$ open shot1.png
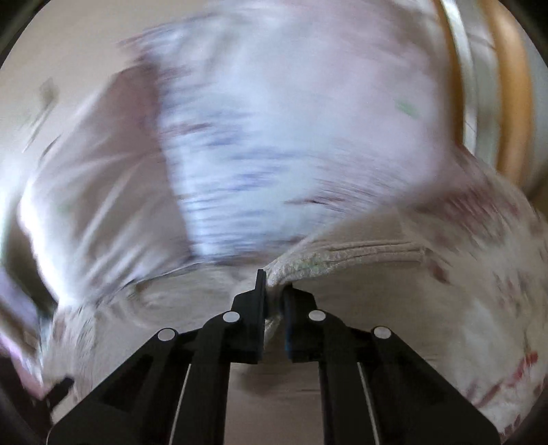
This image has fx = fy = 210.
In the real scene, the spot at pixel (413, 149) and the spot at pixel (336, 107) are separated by 10.0 centimetres, point to point.
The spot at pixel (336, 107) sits 18.8 centimetres from the camera.
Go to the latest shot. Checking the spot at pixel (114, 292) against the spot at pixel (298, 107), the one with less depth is the spot at pixel (298, 107).
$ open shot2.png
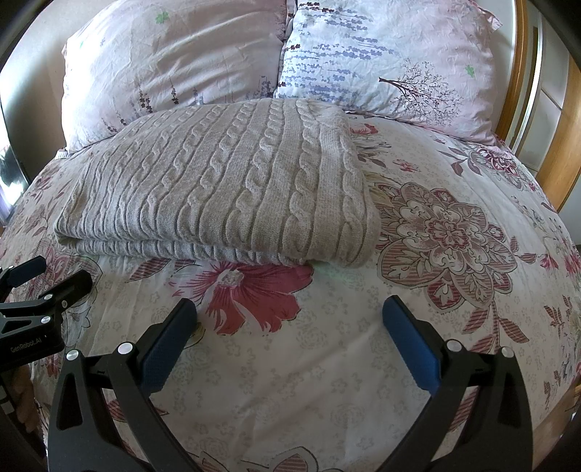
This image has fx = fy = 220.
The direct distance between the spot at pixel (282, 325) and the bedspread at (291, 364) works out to 2.0 centimetres.
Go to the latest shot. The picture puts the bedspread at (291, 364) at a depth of 9.2 centimetres.
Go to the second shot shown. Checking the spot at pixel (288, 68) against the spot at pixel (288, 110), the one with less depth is the spot at pixel (288, 110).
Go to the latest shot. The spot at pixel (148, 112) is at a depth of 28.9 centimetres.
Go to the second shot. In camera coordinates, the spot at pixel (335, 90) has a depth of 26.9 centimetres.
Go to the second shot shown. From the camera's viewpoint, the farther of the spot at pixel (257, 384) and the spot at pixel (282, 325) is the spot at pixel (282, 325).
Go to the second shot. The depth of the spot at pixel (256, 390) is 8.3 centimetres.
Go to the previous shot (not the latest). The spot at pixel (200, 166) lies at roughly 23.5 centimetres from the camera.
